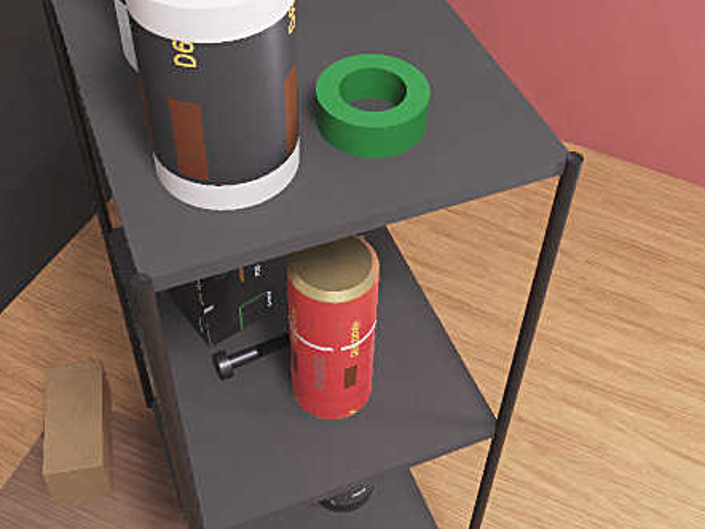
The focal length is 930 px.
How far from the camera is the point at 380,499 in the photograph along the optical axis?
0.85 m

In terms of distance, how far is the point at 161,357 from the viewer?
1.366ft

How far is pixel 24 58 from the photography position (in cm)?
113.0

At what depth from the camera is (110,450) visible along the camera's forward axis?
876 millimetres

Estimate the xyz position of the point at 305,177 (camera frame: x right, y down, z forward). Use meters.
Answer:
(-0.021, -0.039, 0.420)

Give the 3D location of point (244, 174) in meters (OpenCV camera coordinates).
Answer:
(-0.045, -0.038, 0.392)

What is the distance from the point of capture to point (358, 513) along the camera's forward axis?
33.20 inches

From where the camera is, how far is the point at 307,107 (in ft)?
1.48

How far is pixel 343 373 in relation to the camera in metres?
0.58

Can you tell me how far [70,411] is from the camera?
84.7 cm

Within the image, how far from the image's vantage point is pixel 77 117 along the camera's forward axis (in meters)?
0.63
